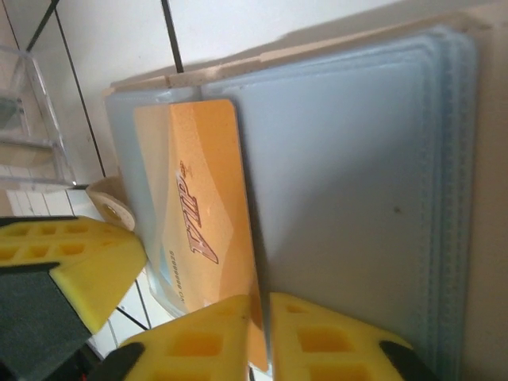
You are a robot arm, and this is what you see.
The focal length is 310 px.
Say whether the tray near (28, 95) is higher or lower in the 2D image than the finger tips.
higher
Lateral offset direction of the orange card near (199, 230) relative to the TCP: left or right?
left
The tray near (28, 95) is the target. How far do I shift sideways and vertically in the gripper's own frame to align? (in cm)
left 16.4, up 3.6
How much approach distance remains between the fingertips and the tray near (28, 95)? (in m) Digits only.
0.161
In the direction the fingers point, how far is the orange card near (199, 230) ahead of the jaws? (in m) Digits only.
0.016
